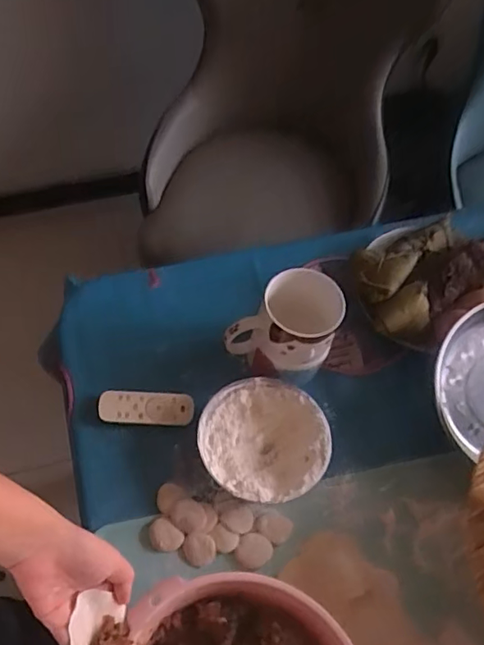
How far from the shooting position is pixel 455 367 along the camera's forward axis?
651 millimetres

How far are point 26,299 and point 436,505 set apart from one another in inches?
59.92

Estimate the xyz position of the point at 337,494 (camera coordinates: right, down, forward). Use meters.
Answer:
(0.104, 0.193, 0.593)

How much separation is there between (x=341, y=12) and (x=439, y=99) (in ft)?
2.19

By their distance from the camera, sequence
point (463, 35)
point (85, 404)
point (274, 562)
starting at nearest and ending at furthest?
point (274, 562)
point (85, 404)
point (463, 35)

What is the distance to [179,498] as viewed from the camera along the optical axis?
554mm

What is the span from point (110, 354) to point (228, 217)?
2.290 ft

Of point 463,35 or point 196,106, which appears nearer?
point 196,106

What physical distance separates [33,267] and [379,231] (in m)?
1.25

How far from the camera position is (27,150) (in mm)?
1308

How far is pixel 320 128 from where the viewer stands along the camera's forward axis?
1176 mm

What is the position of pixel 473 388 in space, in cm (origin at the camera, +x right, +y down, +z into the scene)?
(26.3, 8.2, 66.0)

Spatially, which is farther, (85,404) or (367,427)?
(367,427)

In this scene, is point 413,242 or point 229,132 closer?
point 413,242

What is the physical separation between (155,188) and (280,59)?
0.33m

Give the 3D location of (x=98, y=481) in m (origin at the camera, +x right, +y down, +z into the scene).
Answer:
(-0.165, 0.183, 0.579)

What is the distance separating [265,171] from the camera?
3.984 ft

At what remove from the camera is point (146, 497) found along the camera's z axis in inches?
22.61

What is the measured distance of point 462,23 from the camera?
1.52 meters

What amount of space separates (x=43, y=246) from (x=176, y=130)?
740mm

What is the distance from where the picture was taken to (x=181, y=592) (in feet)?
1.46

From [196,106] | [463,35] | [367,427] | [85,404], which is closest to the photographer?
[85,404]

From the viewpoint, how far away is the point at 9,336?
6.028 feet
